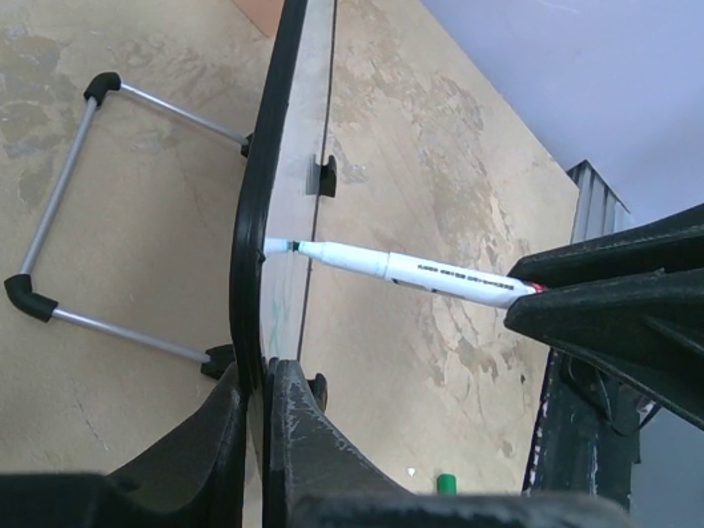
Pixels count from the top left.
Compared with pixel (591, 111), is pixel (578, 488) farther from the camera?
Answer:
no
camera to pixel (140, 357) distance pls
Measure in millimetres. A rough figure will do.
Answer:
Measured from the camera, pixel (140, 357) is 275mm away.
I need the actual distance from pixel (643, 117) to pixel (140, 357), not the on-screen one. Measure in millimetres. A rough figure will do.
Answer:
Straight-line distance, pixel (643, 117) to pixel (140, 357): 703mm.
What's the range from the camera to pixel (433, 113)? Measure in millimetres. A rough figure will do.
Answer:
Pixel (433, 113) lies at roughly 596mm from the camera.
